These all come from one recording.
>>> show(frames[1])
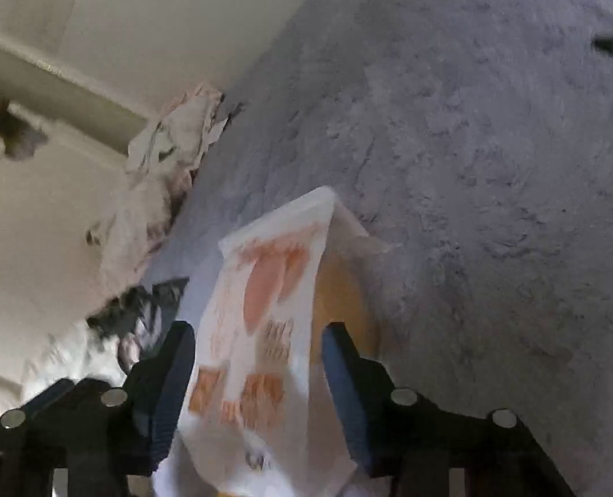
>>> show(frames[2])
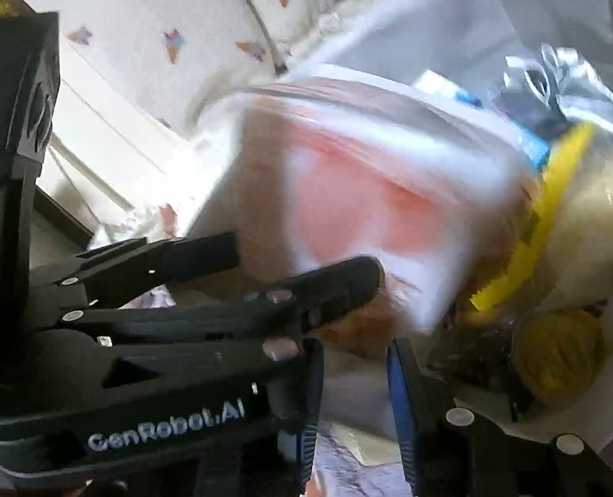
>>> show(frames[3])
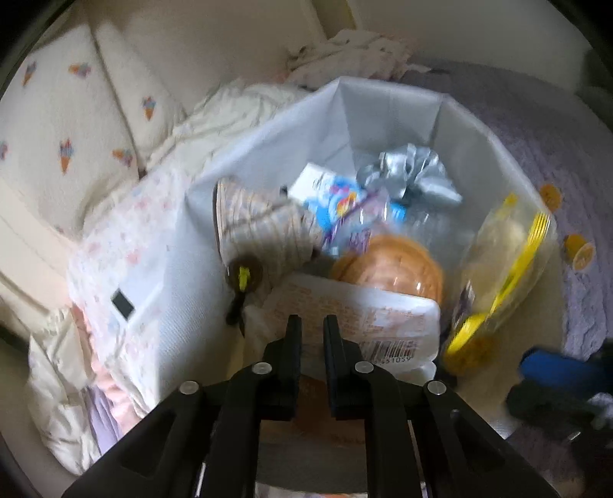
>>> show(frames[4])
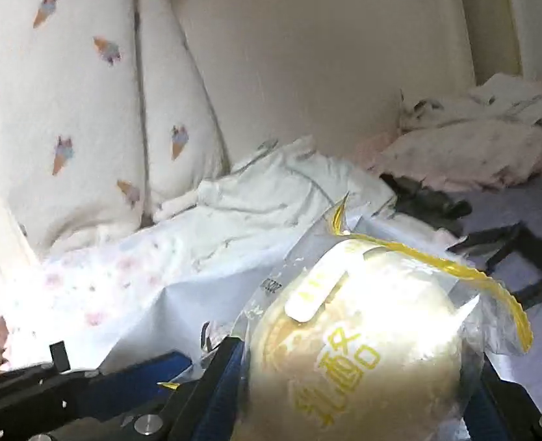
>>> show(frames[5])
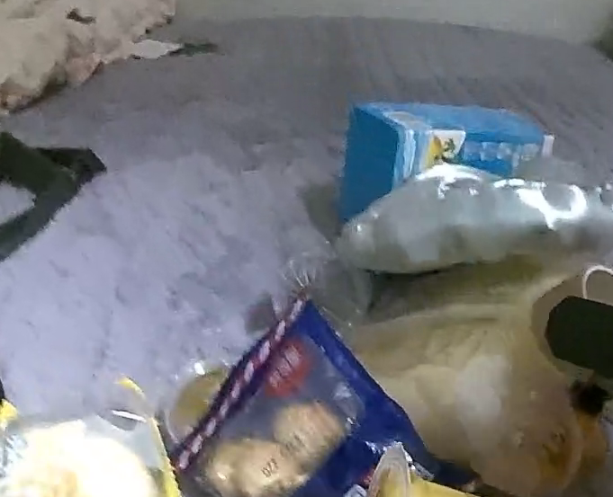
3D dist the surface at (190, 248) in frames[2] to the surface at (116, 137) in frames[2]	47.9 cm.
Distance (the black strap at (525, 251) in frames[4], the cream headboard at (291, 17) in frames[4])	60.1 cm.
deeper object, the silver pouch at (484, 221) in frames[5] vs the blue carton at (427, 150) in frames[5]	The blue carton.
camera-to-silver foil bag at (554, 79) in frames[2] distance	16.4 cm.
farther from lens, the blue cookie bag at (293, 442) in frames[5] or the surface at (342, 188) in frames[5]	The surface at (342, 188) in frames[5].
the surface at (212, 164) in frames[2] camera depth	43.9 cm.
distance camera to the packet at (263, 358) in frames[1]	15.5 cm.
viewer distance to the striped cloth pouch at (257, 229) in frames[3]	14.9 cm.
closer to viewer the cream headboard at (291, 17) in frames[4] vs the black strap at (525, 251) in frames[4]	The black strap.
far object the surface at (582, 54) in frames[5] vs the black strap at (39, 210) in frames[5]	The surface at (582, 54) in frames[5].
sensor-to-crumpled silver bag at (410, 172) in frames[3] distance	19.1 cm.
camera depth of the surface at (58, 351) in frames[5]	27.0 cm.
